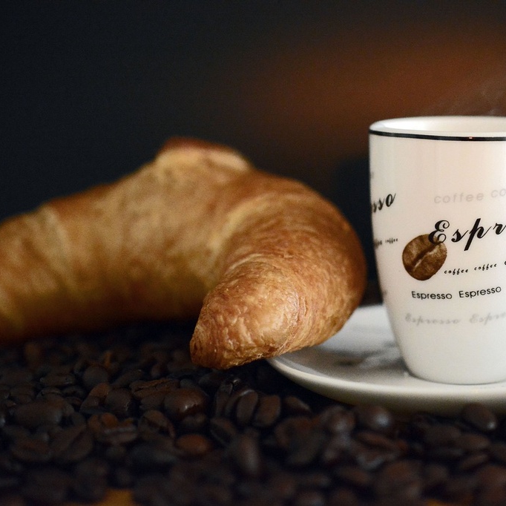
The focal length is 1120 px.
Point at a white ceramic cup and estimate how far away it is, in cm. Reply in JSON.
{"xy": [478, 237], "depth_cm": 31.8}
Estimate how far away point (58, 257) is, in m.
0.411
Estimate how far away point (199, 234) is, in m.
0.396
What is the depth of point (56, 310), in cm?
41.5
